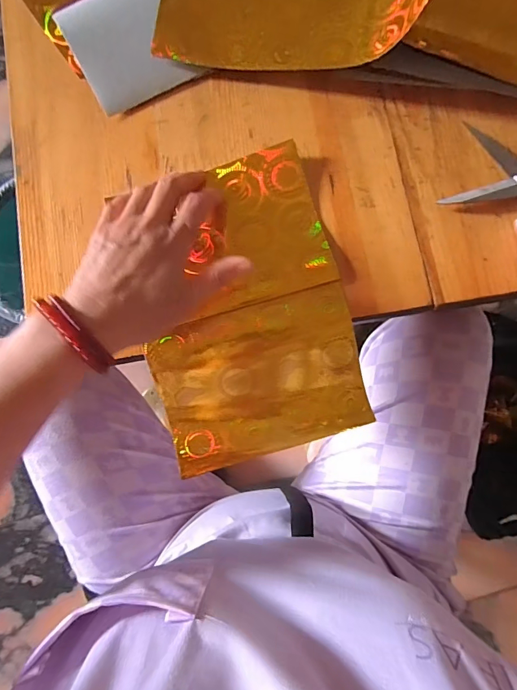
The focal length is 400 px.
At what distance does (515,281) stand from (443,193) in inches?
3.92

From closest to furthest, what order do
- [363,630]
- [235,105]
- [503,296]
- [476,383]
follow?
1. [363,630]
2. [503,296]
3. [235,105]
4. [476,383]

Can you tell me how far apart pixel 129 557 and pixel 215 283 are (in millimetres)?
339

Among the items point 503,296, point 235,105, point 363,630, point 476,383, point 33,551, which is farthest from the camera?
point 33,551

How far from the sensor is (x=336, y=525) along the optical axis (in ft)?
1.397

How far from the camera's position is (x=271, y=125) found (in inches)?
14.66

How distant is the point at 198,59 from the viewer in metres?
0.374

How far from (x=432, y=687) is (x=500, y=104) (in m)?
0.458

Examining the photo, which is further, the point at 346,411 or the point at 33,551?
the point at 33,551

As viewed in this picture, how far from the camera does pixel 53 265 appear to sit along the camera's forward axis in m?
0.354

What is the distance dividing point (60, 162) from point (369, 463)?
0.452m

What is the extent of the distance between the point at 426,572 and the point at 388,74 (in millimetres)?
519

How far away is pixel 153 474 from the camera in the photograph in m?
0.480

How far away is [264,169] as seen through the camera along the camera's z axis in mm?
358

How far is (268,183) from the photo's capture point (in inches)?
14.06

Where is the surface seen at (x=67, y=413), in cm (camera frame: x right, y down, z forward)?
(-20.7, 7.4, 43.2)

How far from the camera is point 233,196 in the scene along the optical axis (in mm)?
360

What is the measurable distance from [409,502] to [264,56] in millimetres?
481

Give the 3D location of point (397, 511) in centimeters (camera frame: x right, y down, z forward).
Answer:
(15.6, 18.7, 44.9)

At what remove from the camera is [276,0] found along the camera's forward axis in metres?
0.373

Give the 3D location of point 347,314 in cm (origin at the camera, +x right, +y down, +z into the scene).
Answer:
(7.7, -2.6, 34.3)

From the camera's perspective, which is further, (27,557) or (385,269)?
(27,557)

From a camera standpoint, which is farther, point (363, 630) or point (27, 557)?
point (27, 557)
